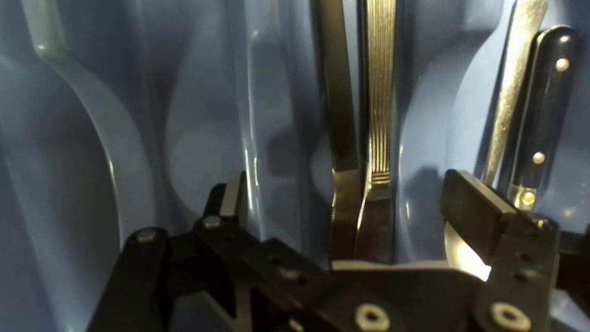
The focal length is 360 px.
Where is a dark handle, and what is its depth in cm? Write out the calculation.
Pixel: (550, 79)
Opposite edges: (531, 188), (560, 25)
Size in pixels = √((560 - 531)² + (188 - 25)²) = 166 px
Physical size ≈ 7.1 cm
Distance from the camera = focal length · physical size / size in pixels = 360 · 7.1 / 166 = 15.4 cm
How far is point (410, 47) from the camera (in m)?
0.15
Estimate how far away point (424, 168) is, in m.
0.17
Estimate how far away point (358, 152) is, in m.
0.17
